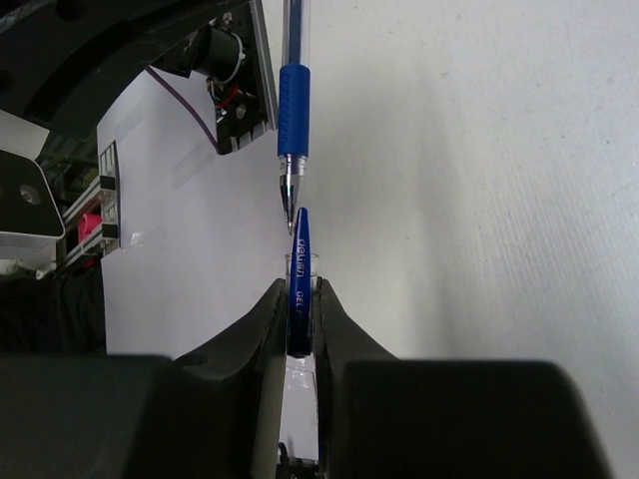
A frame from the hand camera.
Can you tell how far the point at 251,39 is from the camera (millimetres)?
508 mm

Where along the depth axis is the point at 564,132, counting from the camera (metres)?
0.271 m

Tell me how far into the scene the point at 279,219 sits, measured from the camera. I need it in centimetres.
46.5 cm

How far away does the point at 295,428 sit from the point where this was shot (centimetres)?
43.1 cm

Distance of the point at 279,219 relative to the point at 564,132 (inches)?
11.7 in

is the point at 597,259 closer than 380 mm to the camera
yep

